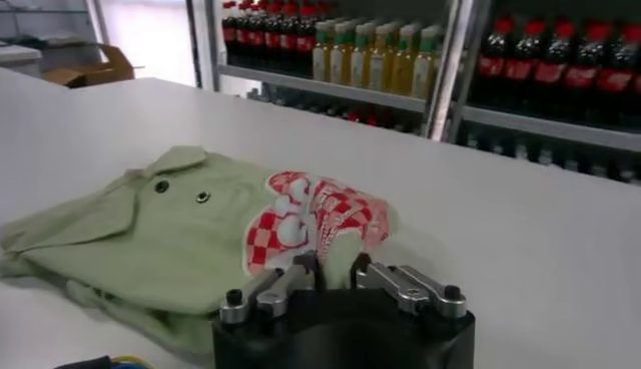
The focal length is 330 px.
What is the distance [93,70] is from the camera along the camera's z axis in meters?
2.430

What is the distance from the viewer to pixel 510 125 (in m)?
0.941

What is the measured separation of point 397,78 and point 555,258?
0.854 meters

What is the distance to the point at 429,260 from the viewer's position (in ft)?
1.022

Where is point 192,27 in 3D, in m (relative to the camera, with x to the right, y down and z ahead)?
(-0.505, -0.615, 1.267)

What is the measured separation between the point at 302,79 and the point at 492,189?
2.973 feet

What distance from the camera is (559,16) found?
1.025 m

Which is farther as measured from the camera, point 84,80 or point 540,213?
point 84,80

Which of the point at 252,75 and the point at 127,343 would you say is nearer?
the point at 127,343

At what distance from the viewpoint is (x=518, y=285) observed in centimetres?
28.9

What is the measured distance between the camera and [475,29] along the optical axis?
903 mm

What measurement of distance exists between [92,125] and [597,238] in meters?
0.733

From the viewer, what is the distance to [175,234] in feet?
0.959

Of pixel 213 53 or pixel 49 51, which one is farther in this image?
pixel 49 51

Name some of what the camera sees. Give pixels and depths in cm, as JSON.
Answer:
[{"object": "shirt", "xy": [169, 226], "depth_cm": 30.1}]

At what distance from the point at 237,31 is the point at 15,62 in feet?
2.355

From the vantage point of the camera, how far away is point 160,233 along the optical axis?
0.295 meters

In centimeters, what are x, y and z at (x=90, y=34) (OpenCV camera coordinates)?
(-193.4, -126.8, 272.4)
